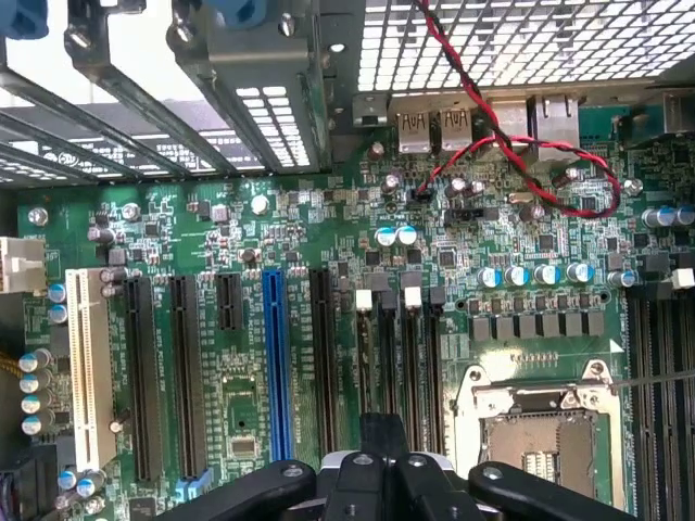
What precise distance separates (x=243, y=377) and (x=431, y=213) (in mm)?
113

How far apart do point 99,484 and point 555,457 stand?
20.6cm

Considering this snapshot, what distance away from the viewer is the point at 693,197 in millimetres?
195

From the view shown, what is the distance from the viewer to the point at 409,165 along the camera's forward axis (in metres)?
0.193

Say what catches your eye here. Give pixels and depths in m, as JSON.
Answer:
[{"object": "motherboard", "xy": [249, 250], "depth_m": 0.191}, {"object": "processor socket", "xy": [544, 429], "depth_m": 0.193}]

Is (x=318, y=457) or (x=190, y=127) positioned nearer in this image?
(x=190, y=127)

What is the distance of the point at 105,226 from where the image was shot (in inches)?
7.57

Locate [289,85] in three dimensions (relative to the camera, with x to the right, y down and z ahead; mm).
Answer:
(-13, -41, 97)

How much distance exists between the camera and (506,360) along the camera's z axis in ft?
0.637

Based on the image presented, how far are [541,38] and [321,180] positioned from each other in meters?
0.102

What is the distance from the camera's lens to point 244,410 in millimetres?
194

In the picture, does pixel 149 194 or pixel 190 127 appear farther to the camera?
pixel 149 194

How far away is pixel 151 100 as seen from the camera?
104 millimetres

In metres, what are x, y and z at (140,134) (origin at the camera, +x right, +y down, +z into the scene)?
(-0.063, -0.041, 0.131)

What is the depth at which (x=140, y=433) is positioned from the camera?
18.7 cm

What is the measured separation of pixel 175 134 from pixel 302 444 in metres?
0.141

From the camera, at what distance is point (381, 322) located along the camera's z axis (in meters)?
0.190
